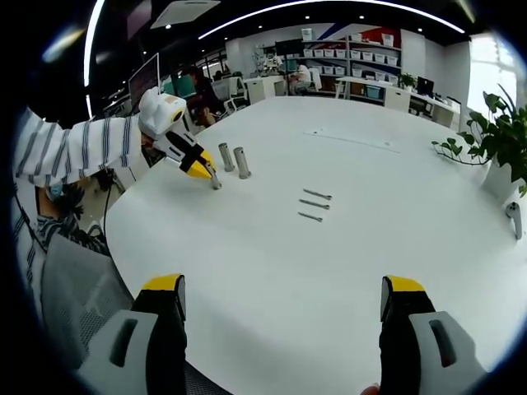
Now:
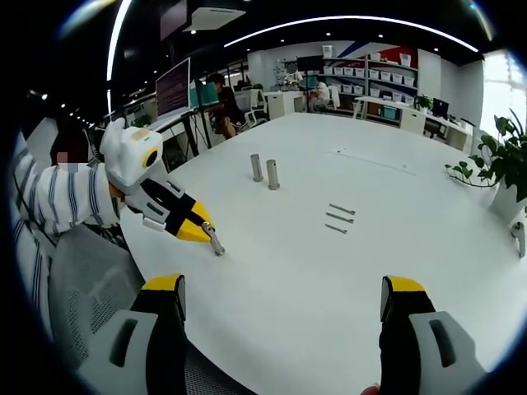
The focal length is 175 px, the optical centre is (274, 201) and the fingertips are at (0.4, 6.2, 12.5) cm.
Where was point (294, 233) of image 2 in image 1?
[265, 224]
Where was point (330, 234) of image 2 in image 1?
[304, 222]
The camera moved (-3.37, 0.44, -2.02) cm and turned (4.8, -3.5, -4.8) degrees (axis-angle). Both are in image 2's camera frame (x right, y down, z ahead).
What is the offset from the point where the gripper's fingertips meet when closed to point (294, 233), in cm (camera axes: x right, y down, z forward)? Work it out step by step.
In image 1: (265, 224)
Lens distortion: small
With the camera's turn undone = (265, 224) rotated by (-4.8, 3.5, 4.8) degrees = (273, 239)
Disparity in x = 273 - 294 = -21 px
Pixels from centre = 273 - 274 = -1 px
Depth = (focal length * move right - pixels from centre * move ahead) / disparity = (175 * (-3.37) - (-1) * (-2.02)) / (-21) = (-589.75 - 2.02) / (-21) = -591.77 / (-21) = 28.2 cm
Right of the camera = (x - centre x) * depth / focal length = (294 - 274) * 28.2 / 175 = 3.2 cm
Down from the camera = (y - centre y) * depth / focal length = (233 - 201) * 28.2 / 175 = 5.2 cm
Offset = (right, down, depth) - fingertips = (3.2, 5.2, 28.2) - (0.4, 6.2, 12.5) = (2.8, -1.0, 15.7) cm
Between the fingers? no
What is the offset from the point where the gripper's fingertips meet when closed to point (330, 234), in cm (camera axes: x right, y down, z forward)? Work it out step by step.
In image 1: (304, 222)
Lens distortion: too large to triangulate
Depth by eye ≈ 26.8 cm
Right of the camera ≈ 9.0 cm
Down from the camera ≈ 5.3 cm
Offset = (right, down, depth) - fingertips = (9.0, 5.3, 26.8) - (0.4, 6.2, 12.5) = (8.6, -0.9, 14.3) cm
Between the fingers? no
